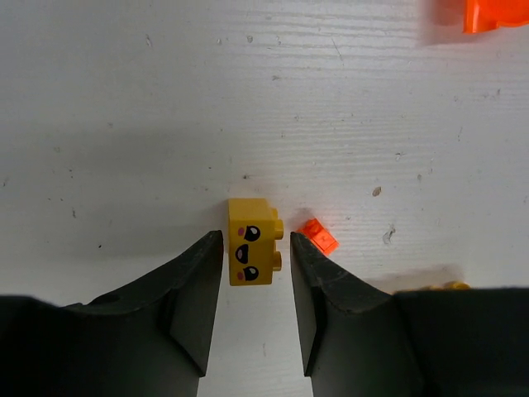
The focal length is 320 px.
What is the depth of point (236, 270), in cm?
14.0
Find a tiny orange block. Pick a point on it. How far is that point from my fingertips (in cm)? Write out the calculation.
Where the fingertips would meet: pixel (254, 238), depth ~ 14.9 cm
Tiny orange block: pixel (316, 233), depth ~ 16.2 cm
Ahead = object depth - fingertip depth = 16.2 - 14.9 = 1.3 cm
Right of the fingertips ~ 3.1 cm
Down from the fingertips ~ -0.1 cm
Total distance = sqrt(ahead**2 + right**2 + down**2) = sqrt(1.3**2 + 3.1**2 + (-0.1)**2) = 3.4 cm
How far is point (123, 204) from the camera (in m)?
0.16
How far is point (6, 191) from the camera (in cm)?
14.8
